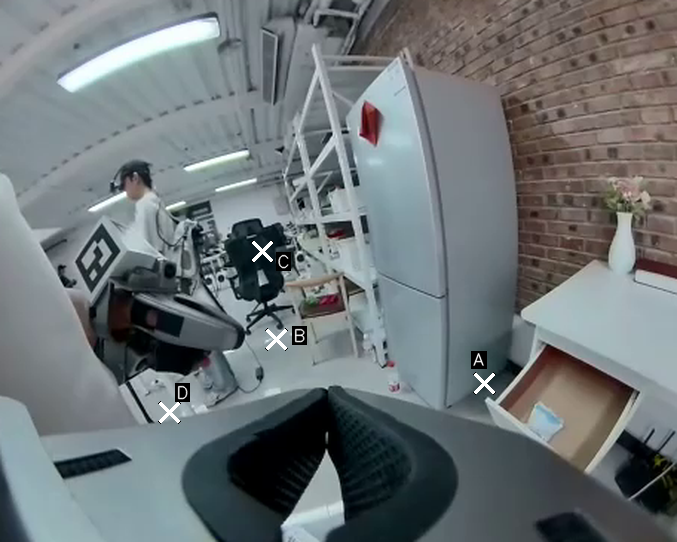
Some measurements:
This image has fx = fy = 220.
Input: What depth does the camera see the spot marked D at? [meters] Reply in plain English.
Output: Looks like 1.38 metres.
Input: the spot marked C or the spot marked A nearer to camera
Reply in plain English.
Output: The spot marked A is closest.
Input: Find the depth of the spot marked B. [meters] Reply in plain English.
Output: The spot marked B sits about 2.25 metres away.
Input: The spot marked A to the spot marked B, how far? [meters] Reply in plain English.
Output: I'd say 1.89 metres.
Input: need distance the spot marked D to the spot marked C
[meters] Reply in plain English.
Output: Best guess: 1.77 metres.
